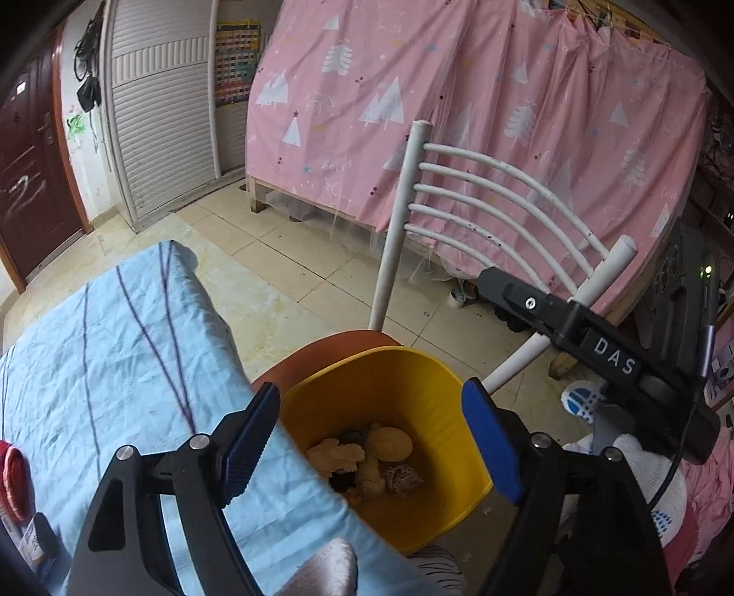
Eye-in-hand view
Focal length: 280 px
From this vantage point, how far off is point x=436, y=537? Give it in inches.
Its depth is about 7.5in.
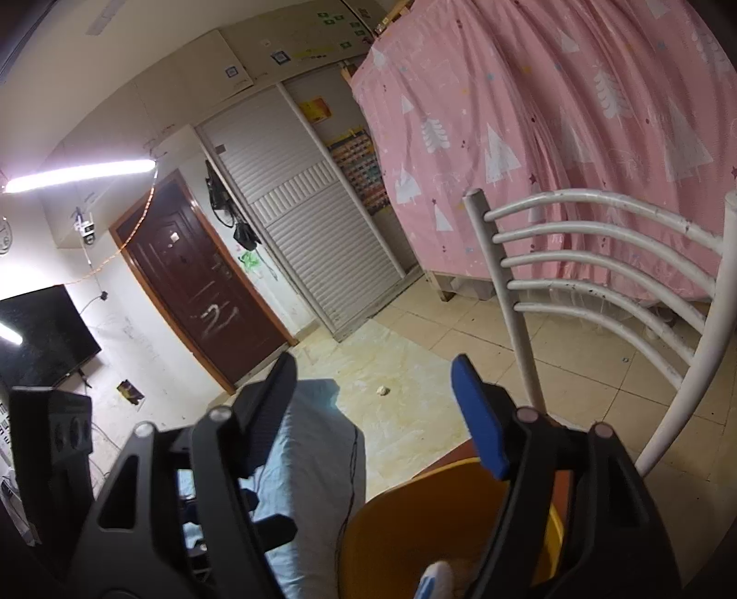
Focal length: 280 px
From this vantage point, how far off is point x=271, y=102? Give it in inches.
Its depth is about 67.5in.
